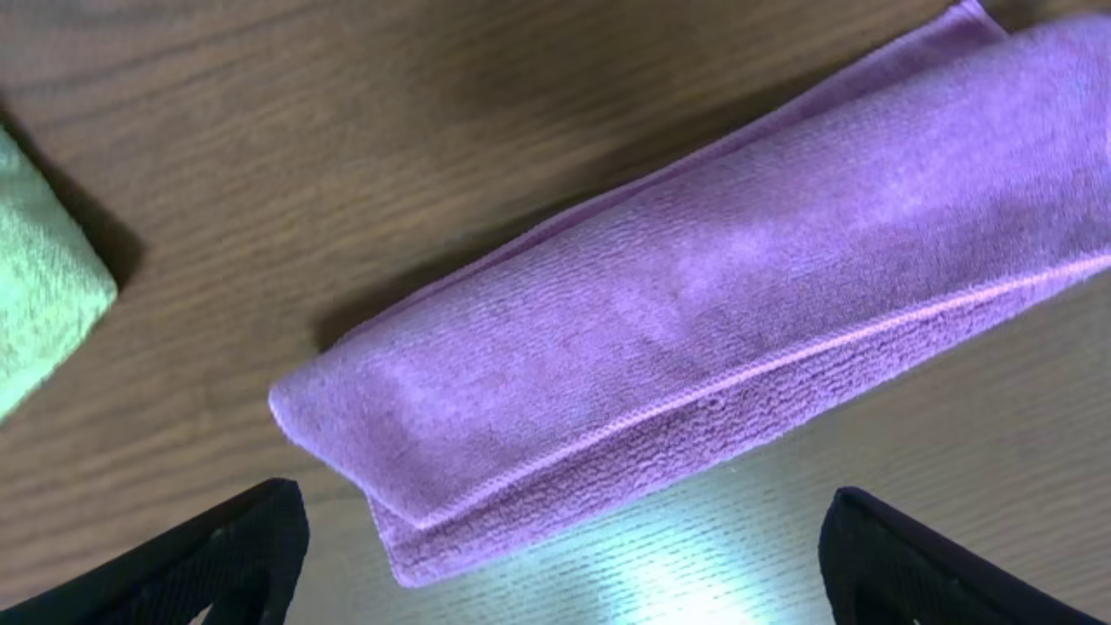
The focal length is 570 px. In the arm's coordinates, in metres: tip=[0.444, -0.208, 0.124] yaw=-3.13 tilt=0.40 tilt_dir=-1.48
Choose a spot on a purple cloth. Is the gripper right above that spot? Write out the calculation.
Purple cloth: at (766, 276)
Spot straight below the gripper: (565, 389)
Offset right in the picture ≈ 0.069 m
Offset up in the picture ≈ 0.042 m
Picture right, in the arm's axes = (cos(yaw), sin(yaw)) = (cos(-3.13), sin(-3.13)) = (-1.000, -0.012)
Picture up, in the arm's axes = (-sin(yaw), cos(yaw)) = (0.012, -1.000)
Move = offset right · picture right + offset up · picture up = 0.069 · (-1.000, -0.012) + 0.042 · (0.012, -1.000) = (-0.068, -0.043) m
Goal = tip + move = (0.444, -0.208) + (-0.068, -0.043) = (0.376, -0.251) m
Distance to move = √((-0.068)² + (-0.043)²) = 0.080 m
Lined up (within 0.02 m)? 0.080 ≥ 0.02, so no
